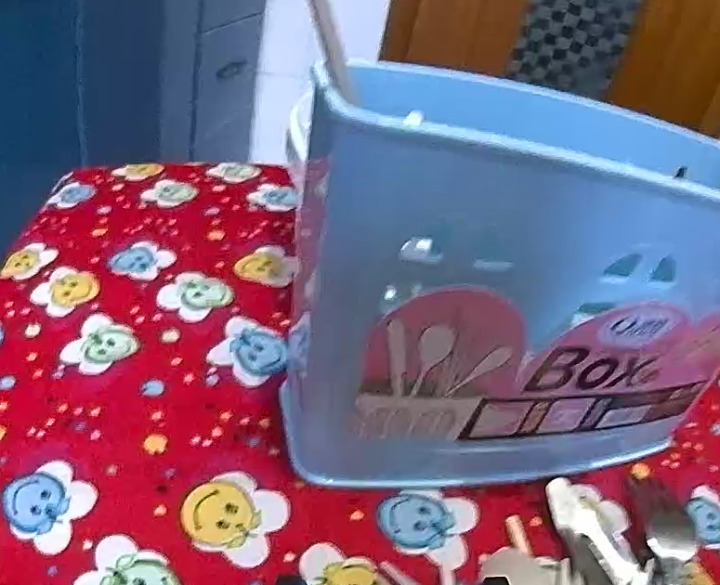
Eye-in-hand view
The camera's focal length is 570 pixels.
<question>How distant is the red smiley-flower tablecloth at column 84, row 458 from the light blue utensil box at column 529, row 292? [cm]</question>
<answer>17.6cm.</answer>
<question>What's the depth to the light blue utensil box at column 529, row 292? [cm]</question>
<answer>16.2cm.</answer>
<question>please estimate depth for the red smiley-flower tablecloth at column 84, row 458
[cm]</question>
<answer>20.4cm.</answer>
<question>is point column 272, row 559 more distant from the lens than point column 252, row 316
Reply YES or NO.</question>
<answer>NO.</answer>
